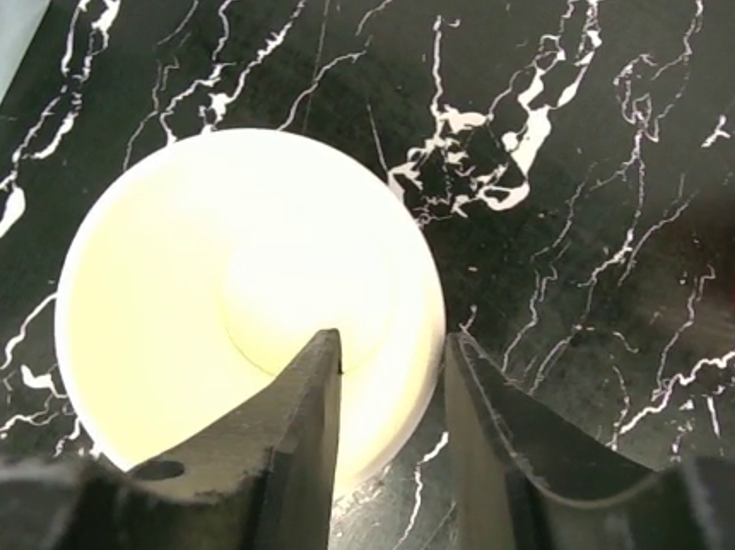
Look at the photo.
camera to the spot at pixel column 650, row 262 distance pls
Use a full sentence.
The camera sees the spot at pixel column 650, row 262 at a depth of 29.5 centimetres.
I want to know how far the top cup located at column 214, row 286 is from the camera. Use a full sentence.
The z-distance from the camera to the top cup located at column 214, row 286 is 18.5 centimetres.
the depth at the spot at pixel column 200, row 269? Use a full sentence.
In camera coordinates, the spot at pixel column 200, row 269 has a depth of 17.9 centimetres.
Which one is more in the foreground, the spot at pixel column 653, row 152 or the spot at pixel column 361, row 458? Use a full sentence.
In this photo, of the spot at pixel column 653, row 152 and the spot at pixel column 361, row 458, the one closer to the camera is the spot at pixel column 361, row 458.
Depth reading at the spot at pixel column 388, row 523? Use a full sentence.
Seen from the camera, the spot at pixel column 388, row 523 lies at a depth of 30.9 centimetres.
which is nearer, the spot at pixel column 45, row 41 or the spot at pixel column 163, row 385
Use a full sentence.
Checking the spot at pixel column 45, row 41 against the spot at pixel column 163, row 385, the one with less depth is the spot at pixel column 163, row 385.
